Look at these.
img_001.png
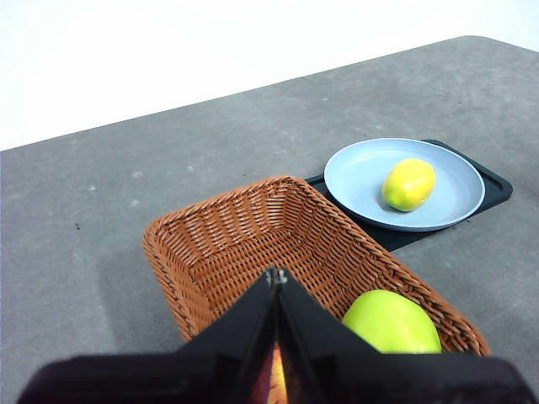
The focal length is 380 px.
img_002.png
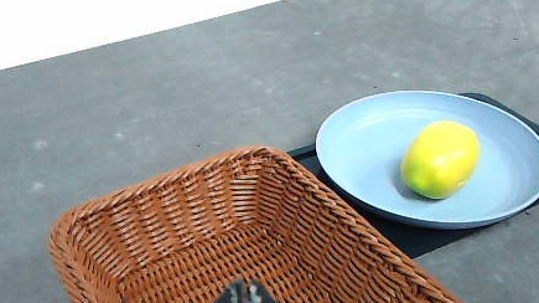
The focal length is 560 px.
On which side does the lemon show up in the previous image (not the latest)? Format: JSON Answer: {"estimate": "right"}
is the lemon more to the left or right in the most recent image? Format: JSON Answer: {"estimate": "right"}
